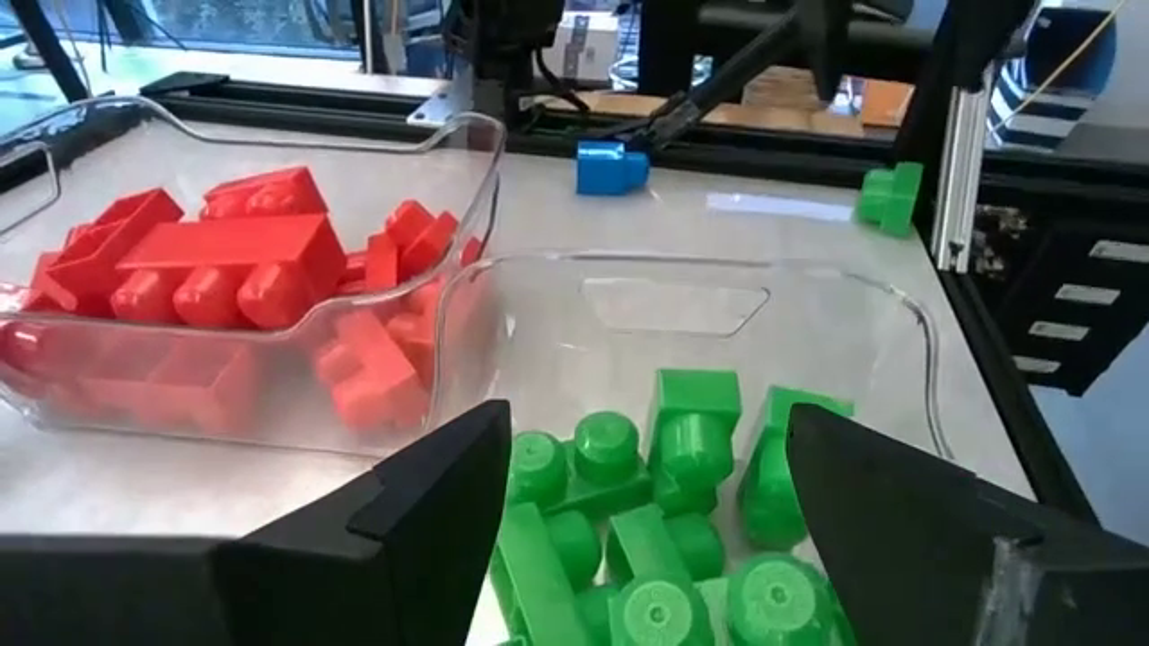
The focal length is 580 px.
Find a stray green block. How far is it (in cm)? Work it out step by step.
Position in the image: (893, 194)
Edges: (881, 230), (894, 165)
Size in pixels = √((894 - 881)² + (230 - 165)²) = 66 px
Actual size ≈ 5.3 cm
Distance = focal length · actual size / size in pixels = 580 · 5.3 / 66 = 46.6 cm
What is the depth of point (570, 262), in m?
0.408
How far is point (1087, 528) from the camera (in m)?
0.060
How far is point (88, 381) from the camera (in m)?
0.254
